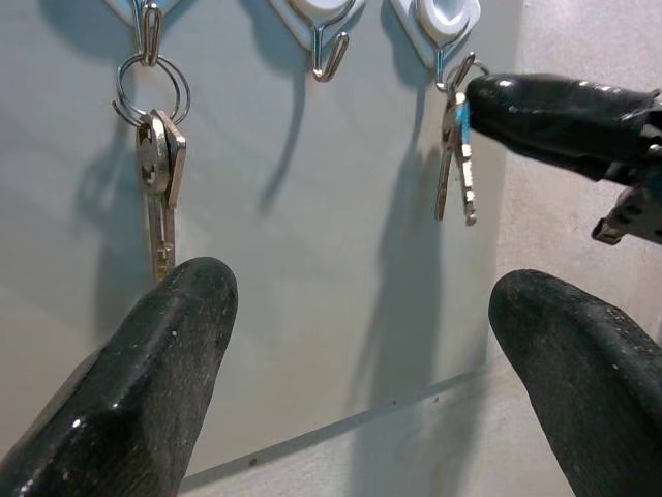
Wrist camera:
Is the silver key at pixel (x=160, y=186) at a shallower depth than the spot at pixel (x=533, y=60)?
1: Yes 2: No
1
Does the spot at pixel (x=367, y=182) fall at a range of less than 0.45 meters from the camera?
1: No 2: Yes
2
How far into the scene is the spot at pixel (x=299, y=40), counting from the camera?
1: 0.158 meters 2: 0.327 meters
1
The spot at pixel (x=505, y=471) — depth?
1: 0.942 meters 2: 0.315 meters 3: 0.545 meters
2
